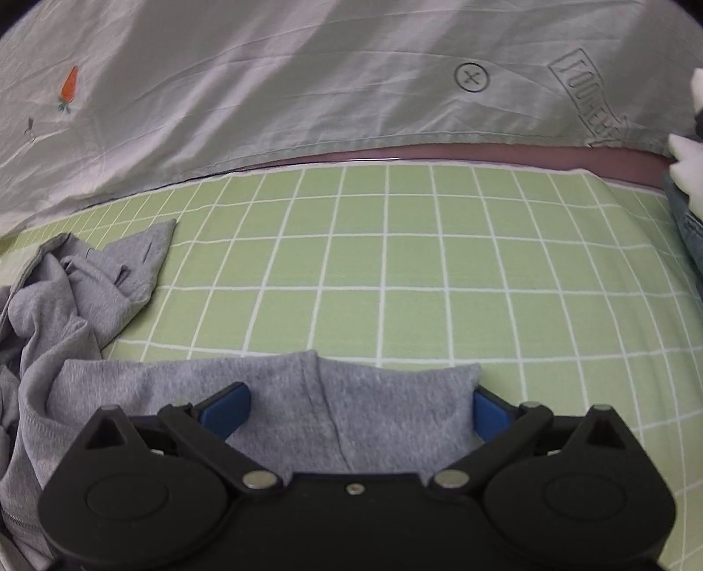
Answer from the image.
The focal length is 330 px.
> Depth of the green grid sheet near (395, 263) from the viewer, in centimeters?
roughly 19.4 centimetres
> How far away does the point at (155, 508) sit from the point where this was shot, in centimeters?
roughly 4.1 centimetres
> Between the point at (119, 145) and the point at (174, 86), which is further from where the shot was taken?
the point at (119, 145)
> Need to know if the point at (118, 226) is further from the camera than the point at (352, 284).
yes
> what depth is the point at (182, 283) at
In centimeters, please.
roughly 20.9 centimetres
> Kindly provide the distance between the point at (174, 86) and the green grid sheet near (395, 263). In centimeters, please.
roughly 30.1 centimetres
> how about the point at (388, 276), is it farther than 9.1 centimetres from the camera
yes
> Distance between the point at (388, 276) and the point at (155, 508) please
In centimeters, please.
roughly 16.5 centimetres
